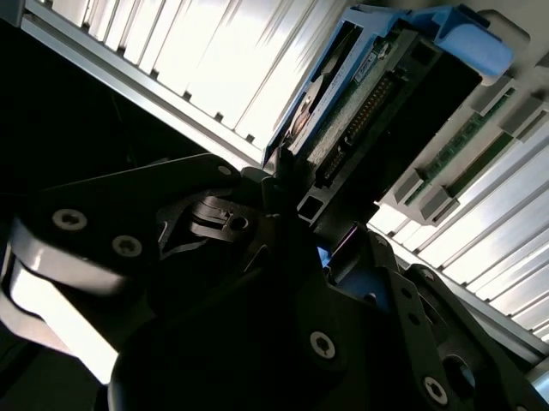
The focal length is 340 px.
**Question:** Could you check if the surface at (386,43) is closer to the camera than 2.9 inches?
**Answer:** no

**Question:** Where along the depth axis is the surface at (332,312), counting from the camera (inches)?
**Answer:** 3.1 inches

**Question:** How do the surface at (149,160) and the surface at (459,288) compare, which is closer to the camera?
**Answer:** the surface at (459,288)

